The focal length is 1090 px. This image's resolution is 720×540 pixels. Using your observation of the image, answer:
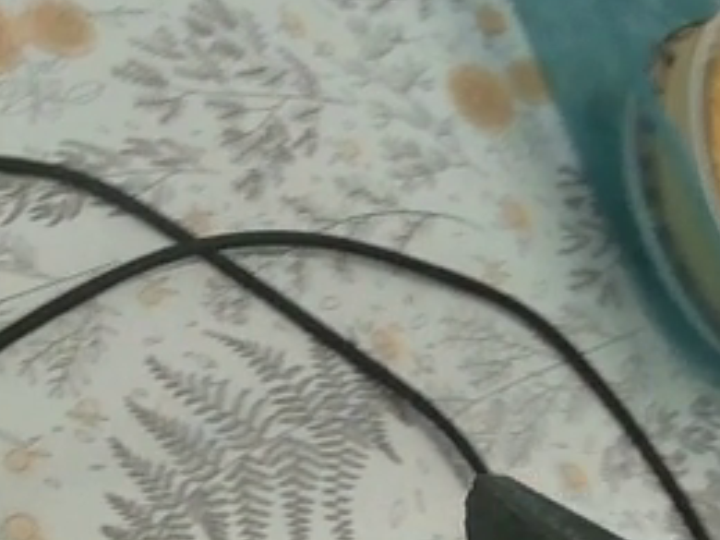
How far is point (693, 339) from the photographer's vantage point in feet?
1.91

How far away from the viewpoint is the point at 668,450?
539 millimetres

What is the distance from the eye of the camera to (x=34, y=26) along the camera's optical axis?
17.43 inches

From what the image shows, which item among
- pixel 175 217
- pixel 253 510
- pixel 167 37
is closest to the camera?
pixel 253 510

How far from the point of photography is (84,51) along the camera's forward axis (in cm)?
45.1

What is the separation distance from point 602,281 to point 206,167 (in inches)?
8.52

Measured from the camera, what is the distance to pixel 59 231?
1.338 ft

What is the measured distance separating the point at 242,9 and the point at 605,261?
0.22 m

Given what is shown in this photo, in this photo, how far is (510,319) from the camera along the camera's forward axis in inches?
20.47

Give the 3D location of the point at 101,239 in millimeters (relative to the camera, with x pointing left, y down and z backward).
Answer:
(101, -12, -416)

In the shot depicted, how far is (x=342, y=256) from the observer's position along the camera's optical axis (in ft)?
1.58

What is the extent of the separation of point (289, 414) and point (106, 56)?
0.554ft

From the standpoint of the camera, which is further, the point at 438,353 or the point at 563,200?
the point at 563,200

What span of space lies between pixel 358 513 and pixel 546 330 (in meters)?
0.15

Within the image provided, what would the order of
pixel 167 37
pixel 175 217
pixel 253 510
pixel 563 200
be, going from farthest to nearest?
pixel 563 200, pixel 167 37, pixel 175 217, pixel 253 510

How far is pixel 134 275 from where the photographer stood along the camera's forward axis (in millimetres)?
418

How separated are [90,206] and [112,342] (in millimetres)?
57

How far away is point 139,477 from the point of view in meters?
0.38

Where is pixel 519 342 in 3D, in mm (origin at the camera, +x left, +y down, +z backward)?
(-71, 34, -516)

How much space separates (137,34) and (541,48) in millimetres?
224

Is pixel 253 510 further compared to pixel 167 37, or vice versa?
pixel 167 37

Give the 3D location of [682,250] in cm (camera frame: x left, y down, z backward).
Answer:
(-14.8, -0.8, -54.4)

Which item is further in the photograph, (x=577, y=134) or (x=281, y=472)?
(x=577, y=134)
